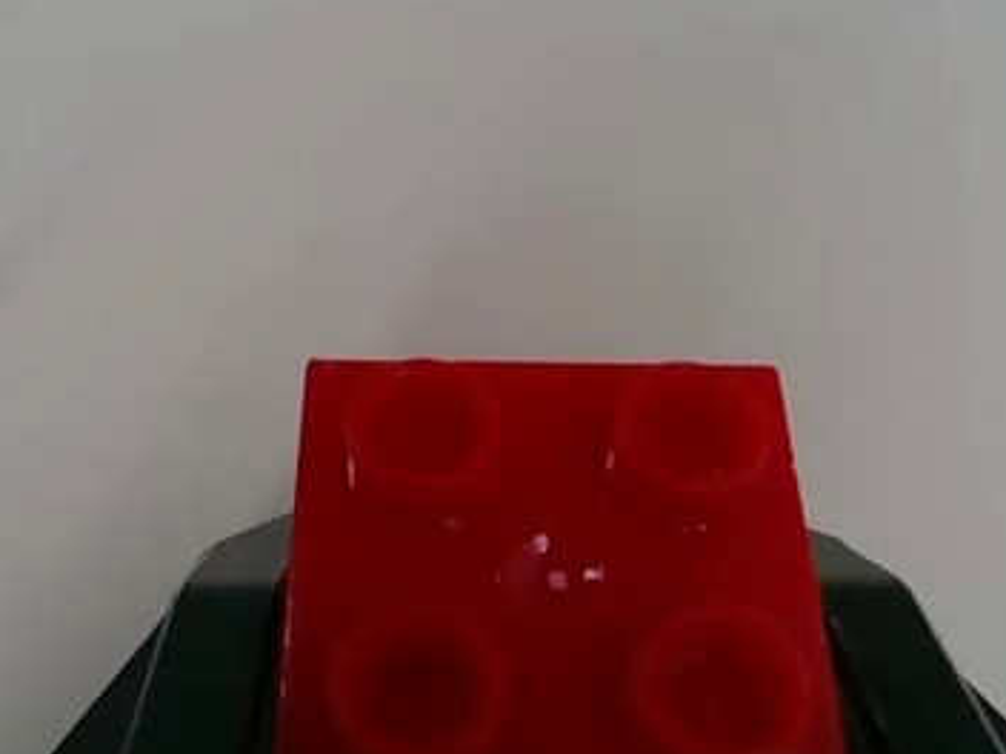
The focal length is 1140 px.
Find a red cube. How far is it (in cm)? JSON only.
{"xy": [558, 732], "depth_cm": 6.3}
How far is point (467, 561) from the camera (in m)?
0.068
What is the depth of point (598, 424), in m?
0.072
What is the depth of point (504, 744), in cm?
6.3
